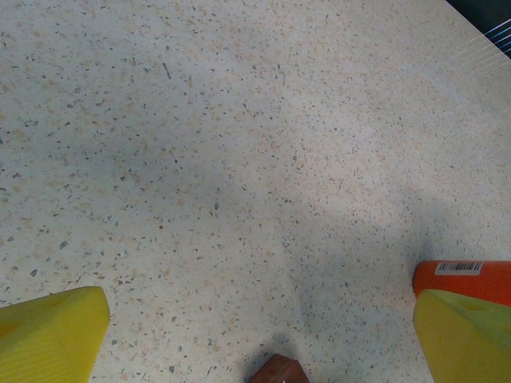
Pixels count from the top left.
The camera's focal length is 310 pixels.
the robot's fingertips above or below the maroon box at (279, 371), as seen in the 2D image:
above
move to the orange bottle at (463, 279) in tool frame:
right: 181 mm, down: 122 mm, forward: 144 mm
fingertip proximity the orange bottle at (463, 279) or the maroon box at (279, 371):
the maroon box
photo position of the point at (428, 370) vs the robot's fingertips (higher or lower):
lower
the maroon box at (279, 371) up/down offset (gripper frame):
down: 125 mm
